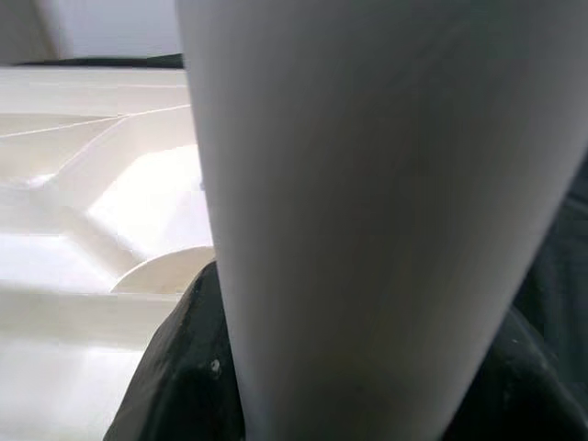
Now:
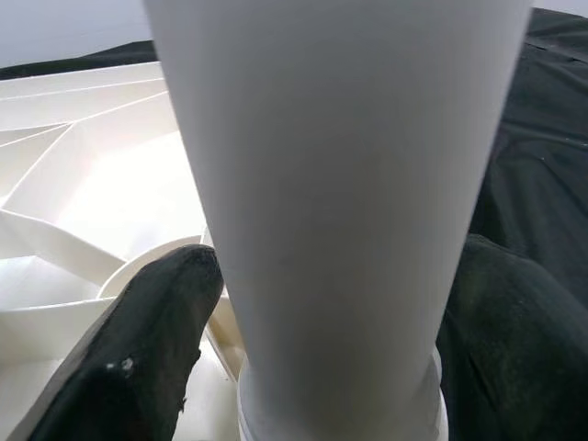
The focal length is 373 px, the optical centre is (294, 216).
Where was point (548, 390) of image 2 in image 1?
out of view
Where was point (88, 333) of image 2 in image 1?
on the gripper
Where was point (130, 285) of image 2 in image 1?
on the gripper
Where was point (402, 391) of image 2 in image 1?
out of view
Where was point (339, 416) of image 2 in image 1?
out of view
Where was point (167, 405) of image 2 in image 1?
on the gripper
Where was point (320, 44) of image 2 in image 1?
out of view
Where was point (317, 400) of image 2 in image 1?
out of view
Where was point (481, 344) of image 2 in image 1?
on the gripper
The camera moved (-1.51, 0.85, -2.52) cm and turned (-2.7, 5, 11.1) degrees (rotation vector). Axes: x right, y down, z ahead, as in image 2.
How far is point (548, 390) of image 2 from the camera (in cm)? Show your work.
In image 1: out of view, so can't triangulate
Estimated depth: about 5.8 cm
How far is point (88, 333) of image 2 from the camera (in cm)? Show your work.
In image 1: it moves with the camera, so can't triangulate
Estimated depth: about 6.1 cm
